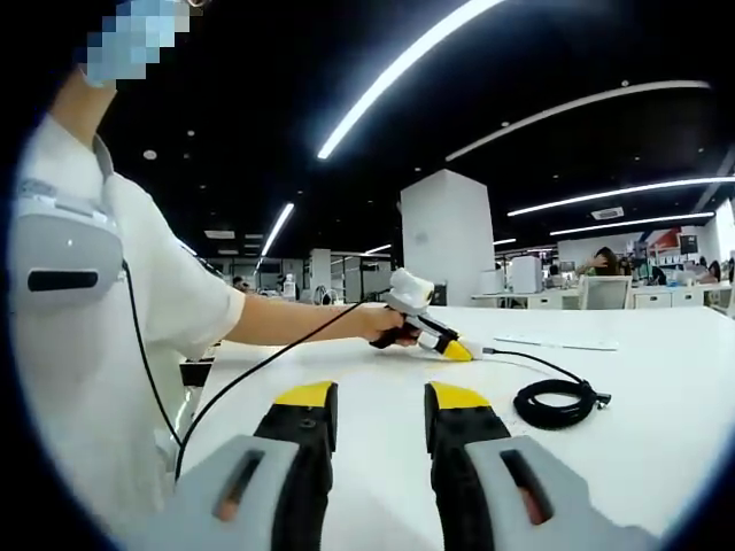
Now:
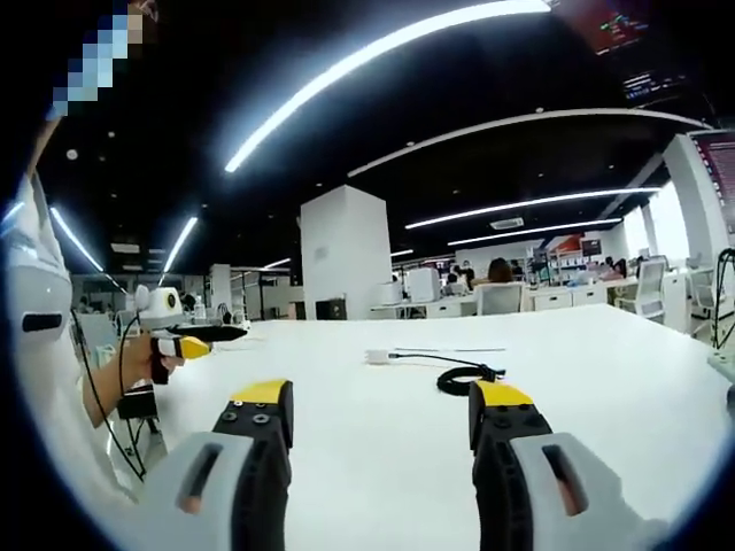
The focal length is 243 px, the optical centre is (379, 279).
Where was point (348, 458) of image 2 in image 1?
[396, 483]
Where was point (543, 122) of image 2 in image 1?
[630, 97]
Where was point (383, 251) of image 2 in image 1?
[485, 239]
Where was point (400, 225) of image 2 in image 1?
[502, 212]
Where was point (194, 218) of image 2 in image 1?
[290, 204]
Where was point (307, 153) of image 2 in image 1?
[401, 137]
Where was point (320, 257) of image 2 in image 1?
[421, 244]
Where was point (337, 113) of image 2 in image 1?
[424, 95]
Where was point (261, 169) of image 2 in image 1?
[355, 155]
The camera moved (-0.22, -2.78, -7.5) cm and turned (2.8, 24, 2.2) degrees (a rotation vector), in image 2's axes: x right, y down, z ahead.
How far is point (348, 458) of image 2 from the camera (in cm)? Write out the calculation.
Same point in image 1: (396, 483)
Lens distortion: too large to triangulate
Depth ≈ 18.3 cm
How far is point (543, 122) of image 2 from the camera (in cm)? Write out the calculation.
Same point in image 1: (630, 97)
Lens distortion: too large to triangulate
Depth ≈ 205.6 cm
